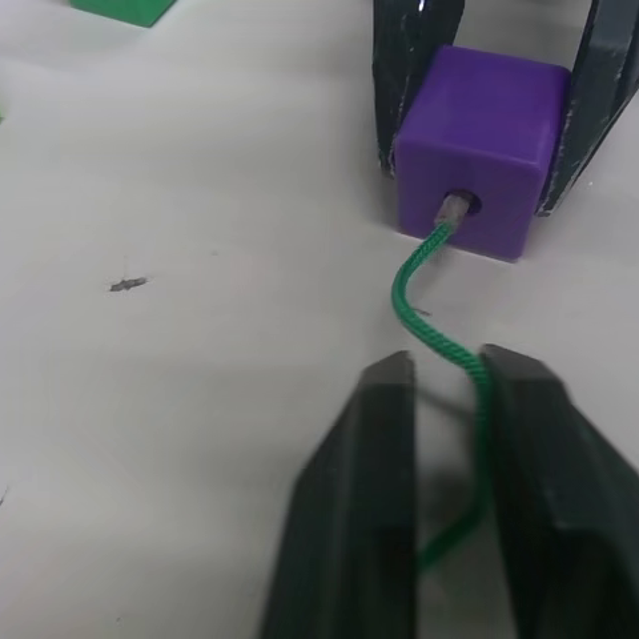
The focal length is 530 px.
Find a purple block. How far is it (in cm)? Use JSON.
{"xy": [478, 133], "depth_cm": 9.8}
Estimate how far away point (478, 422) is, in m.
0.094
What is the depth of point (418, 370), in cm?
10.3
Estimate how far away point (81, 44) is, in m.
0.159
